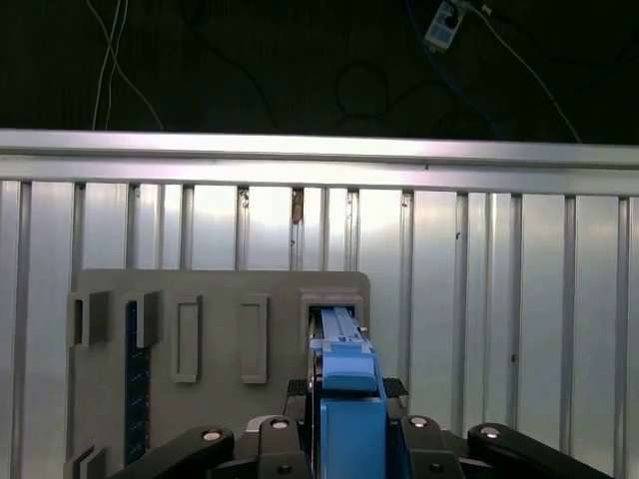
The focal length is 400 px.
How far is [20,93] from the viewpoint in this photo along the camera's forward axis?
3.754ft

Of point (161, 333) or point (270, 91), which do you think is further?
point (270, 91)

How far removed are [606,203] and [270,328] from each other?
0.856 ft

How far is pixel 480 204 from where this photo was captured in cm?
28.9

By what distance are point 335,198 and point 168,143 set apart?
12.9 centimetres

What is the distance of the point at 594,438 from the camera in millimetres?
284

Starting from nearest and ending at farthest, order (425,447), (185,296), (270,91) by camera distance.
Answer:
(425,447)
(185,296)
(270,91)

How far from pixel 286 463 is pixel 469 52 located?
1.275m

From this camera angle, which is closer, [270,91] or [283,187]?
[283,187]

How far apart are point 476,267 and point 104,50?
4.157ft

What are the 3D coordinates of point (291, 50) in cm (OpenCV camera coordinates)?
(-7.5, -55.4, 112.9)

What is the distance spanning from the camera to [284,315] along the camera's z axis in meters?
0.277

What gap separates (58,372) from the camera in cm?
28.5

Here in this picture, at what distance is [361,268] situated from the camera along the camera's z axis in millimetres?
287

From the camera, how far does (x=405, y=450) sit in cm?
10.3

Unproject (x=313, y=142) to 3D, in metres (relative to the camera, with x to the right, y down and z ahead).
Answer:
(-0.003, -0.074, 0.288)

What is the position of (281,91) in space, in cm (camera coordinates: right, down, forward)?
(-10.3, -43.7, 113.2)

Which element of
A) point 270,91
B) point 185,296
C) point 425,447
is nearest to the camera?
point 425,447

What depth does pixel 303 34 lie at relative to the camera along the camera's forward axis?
3.702 ft

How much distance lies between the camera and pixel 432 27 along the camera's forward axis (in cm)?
112.3

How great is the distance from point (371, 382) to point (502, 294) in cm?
19.9

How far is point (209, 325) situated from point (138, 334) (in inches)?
1.80

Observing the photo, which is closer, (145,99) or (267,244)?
(267,244)
